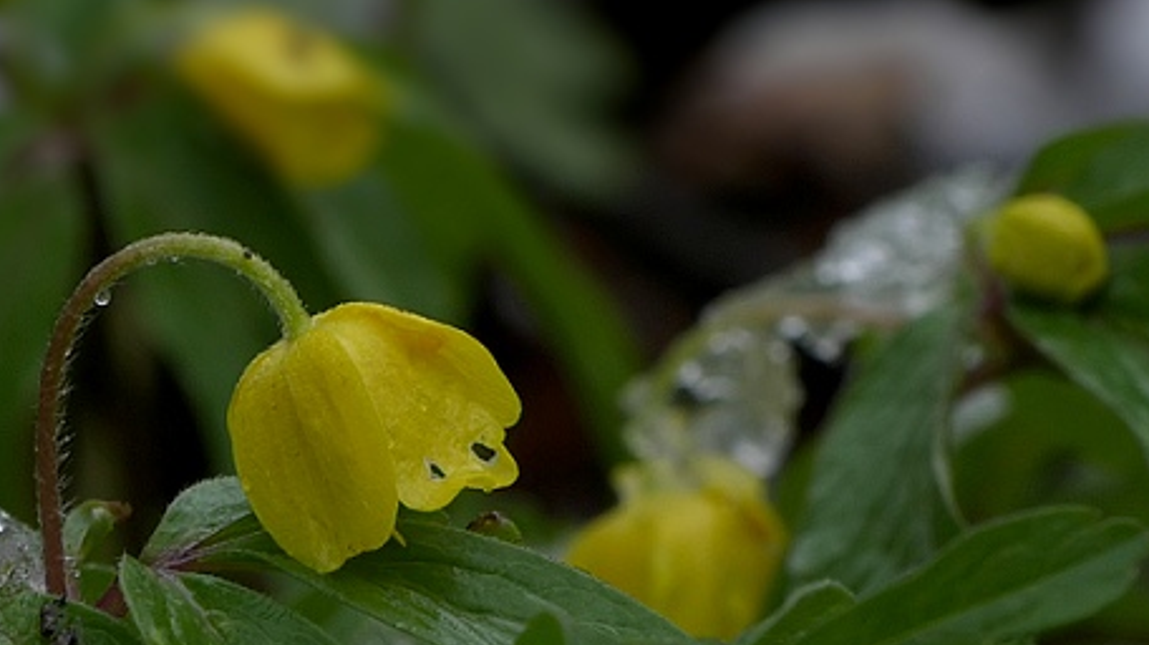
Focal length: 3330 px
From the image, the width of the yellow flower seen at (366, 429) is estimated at 1.2 cm.
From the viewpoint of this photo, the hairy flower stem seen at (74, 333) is 15.0 cm away.
